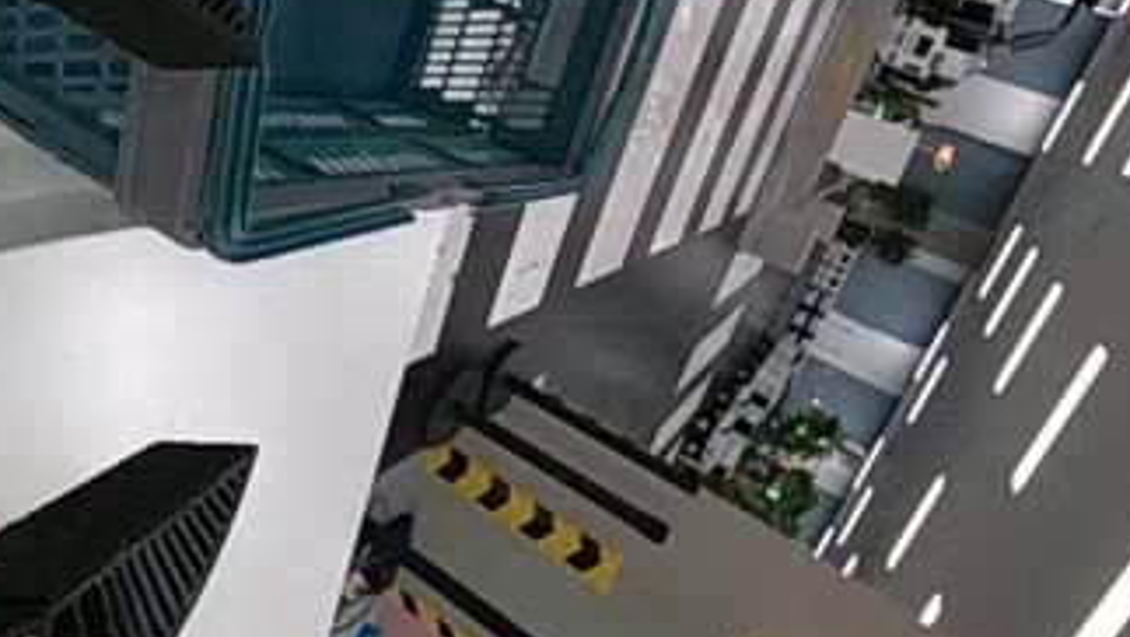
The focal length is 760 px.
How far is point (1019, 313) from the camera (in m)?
8.29
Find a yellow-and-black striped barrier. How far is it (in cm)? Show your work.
Position in the image: (495, 495)
Edge pixels: (429, 452), (615, 576)
Size in pixels = sqrt((615 - 429)**2 + (576 - 452)**2) = 224 px
Actual size ~ 79.4 cm
Depth = focal length * actual size / size in pixels = 760 * 79.4 / 224 = 269.4 cm
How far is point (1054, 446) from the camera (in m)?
5.29
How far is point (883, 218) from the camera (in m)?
13.25
